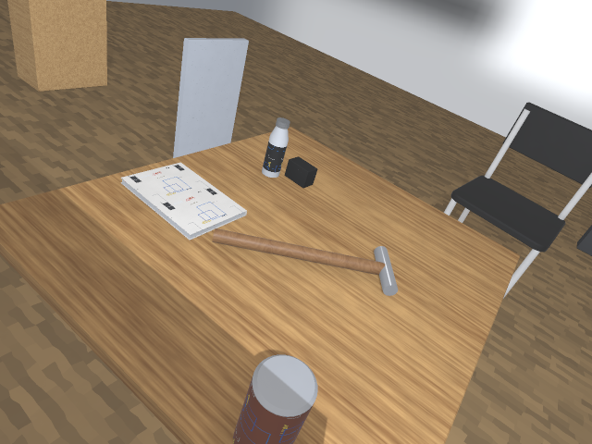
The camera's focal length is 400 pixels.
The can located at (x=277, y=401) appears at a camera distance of 37 cm.
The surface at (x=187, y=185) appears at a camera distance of 82 cm.
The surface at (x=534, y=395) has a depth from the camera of 152 cm.
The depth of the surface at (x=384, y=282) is 71 cm.
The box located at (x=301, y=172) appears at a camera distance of 94 cm.
